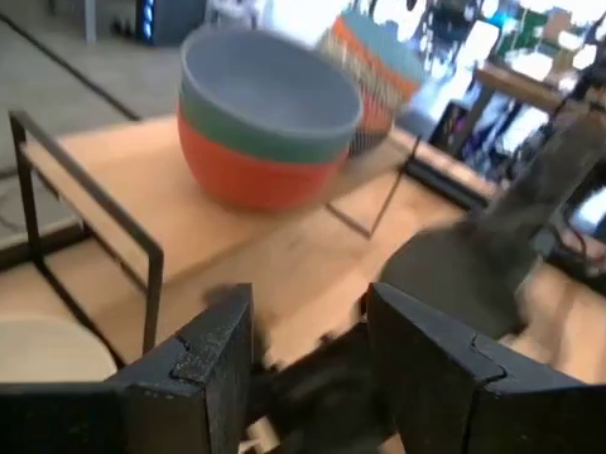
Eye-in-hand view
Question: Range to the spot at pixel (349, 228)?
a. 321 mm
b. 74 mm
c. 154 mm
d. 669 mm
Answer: d

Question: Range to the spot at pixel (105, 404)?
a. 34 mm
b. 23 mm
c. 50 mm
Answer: a

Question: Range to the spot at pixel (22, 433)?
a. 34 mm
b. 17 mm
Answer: a

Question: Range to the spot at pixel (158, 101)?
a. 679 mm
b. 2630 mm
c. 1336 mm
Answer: b

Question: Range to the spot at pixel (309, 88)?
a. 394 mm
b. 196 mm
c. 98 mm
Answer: a

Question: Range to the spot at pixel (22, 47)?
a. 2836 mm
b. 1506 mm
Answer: a

